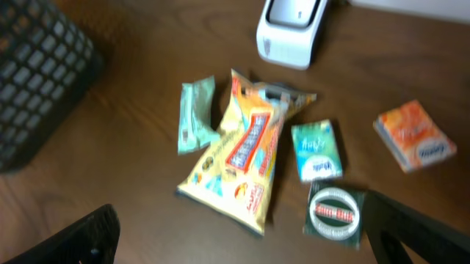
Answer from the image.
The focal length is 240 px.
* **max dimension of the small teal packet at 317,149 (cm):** 7.4
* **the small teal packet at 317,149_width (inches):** 2.1
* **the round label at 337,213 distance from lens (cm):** 28.1
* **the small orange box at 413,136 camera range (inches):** 11.0
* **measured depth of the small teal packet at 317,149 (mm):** 306
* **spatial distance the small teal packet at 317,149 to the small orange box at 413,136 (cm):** 11.0
